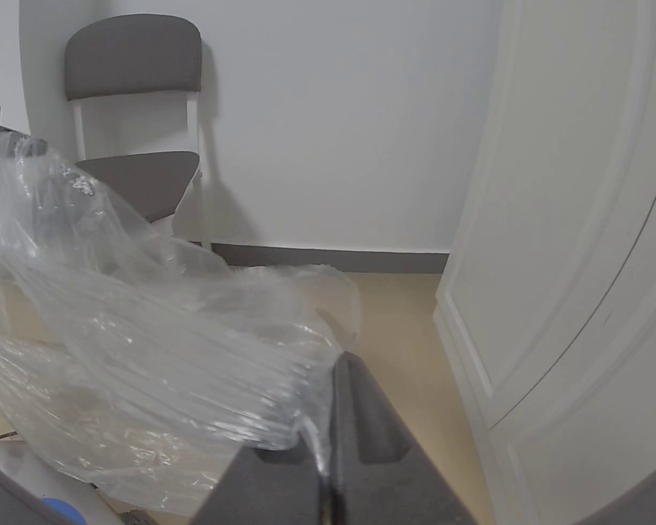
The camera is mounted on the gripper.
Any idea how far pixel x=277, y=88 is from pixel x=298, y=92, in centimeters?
The distance is about 5.8 centimeters.
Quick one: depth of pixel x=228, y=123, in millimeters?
It's 681 millimeters away.
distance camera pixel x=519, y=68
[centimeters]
Depth: 34.8 centimeters.
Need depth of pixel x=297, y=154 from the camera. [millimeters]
739 millimeters, roughly.
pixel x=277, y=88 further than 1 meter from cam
no
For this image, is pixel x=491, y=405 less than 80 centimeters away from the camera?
yes
